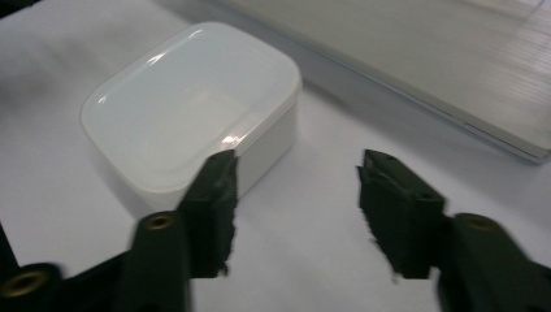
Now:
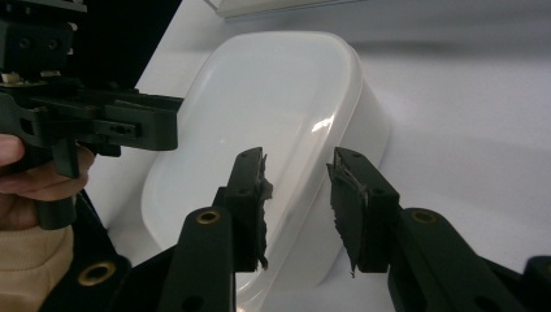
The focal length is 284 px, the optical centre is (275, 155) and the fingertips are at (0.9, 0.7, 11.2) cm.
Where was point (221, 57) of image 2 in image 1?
[199, 32]
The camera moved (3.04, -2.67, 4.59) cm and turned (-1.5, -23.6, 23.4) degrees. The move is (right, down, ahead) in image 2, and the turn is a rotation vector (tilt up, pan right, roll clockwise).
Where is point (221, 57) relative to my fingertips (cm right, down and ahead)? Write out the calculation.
Same point in image 1: (199, 32)
Lens distortion: small
Corrected for the turn = (199, 32) rotated by (1.5, 23.6, -23.4) degrees = (272, 46)
Disparity in x = 272 - 221 = 51 px
Pixels from centre = 272 - 275 = -3 px
Depth = (focal length * move right - pixels from centre * move ahead) / disparity = (284 * 3.04 - (-3) * 4.59) / 51 = (863.36 - (-13.77)) / 51 = 877.13 / 51 = 17.2 cm
Right of the camera = (x - centre x) * depth / focal length = (221 - 275) * 17.2 / 284 = -3.3 cm
Down from the camera = (y - centre y) * depth / focal length = (57 - 155) * 17.2 / 284 = -5.9 cm
Offset = (right, down, depth) - fingertips = (-3.3, -5.9, 17.2) - (0.9, 0.7, 11.2) = (-4.2, -6.6, 6.0) cm
Between the fingers? no
